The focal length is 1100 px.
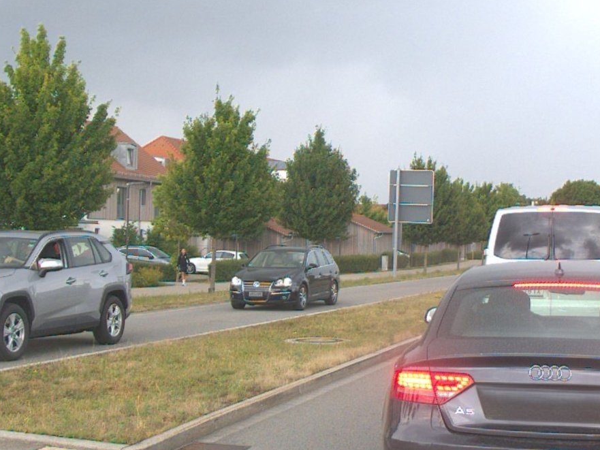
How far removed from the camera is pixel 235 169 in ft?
133

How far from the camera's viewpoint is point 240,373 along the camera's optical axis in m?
12.0

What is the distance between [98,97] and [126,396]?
1954cm

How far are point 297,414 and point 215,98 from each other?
31329 mm

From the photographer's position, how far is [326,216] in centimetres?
5071

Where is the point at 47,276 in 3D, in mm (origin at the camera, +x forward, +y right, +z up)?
(14951, -3436, -665)

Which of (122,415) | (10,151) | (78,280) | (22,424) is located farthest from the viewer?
(10,151)

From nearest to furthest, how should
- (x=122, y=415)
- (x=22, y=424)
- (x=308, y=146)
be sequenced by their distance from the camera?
1. (x=22, y=424)
2. (x=122, y=415)
3. (x=308, y=146)

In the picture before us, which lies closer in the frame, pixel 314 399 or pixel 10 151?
pixel 314 399

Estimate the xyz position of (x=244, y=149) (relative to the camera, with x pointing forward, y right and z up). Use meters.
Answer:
(39.97, -2.04, 2.62)

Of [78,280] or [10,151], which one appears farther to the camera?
[10,151]

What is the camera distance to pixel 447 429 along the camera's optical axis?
5090 millimetres

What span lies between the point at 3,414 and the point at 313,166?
4213cm

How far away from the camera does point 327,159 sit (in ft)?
169

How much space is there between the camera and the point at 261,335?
57.2ft

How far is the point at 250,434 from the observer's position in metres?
8.94

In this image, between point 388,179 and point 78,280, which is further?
point 388,179

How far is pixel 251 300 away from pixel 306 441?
16.8 metres

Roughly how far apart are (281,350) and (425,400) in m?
9.78

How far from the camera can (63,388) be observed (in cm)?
1066

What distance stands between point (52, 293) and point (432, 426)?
1055 centimetres

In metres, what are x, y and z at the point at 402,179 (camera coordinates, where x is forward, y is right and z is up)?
(61.78, 5.73, 2.45)

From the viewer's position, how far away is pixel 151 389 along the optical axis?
11.0 meters
